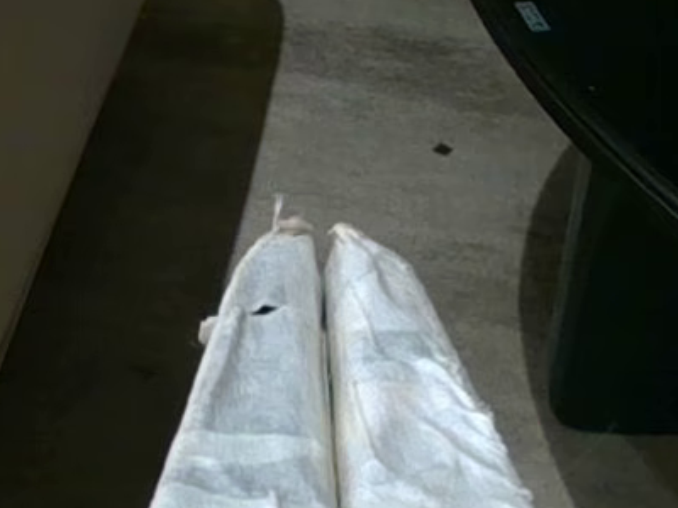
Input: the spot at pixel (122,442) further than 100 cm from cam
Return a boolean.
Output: False
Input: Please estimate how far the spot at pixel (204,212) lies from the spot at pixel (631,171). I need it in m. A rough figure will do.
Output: My estimate is 0.63 m.
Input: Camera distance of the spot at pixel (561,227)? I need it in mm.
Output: Somewhere near 1110 mm.
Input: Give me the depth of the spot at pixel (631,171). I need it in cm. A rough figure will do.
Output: About 50 cm.
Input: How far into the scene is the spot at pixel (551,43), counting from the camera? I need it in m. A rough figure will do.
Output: 0.56 m.
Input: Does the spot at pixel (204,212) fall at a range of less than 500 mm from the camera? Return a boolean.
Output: False
